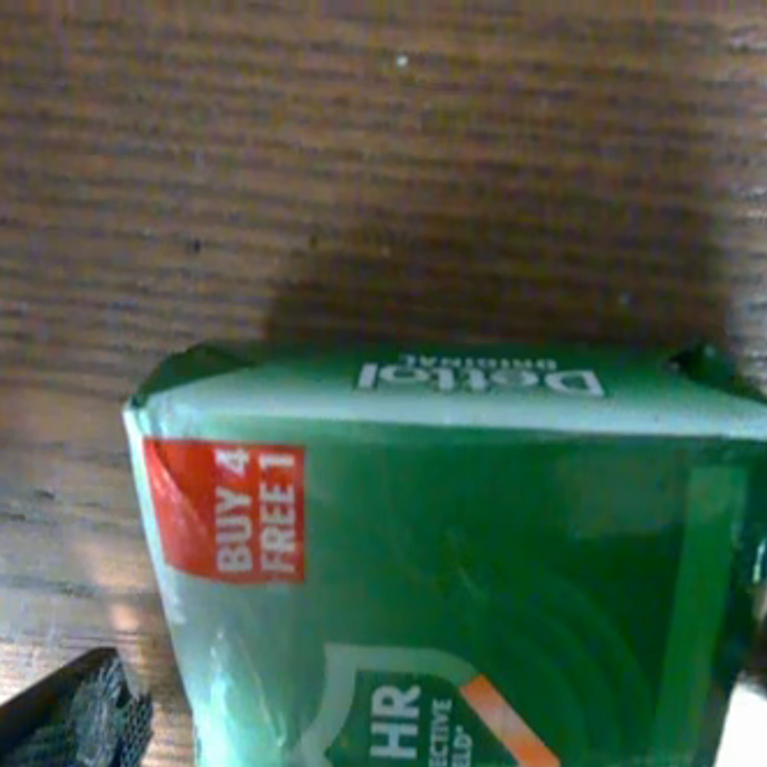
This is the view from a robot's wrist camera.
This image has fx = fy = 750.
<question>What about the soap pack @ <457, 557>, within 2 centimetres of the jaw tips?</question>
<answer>Nope.</answer>
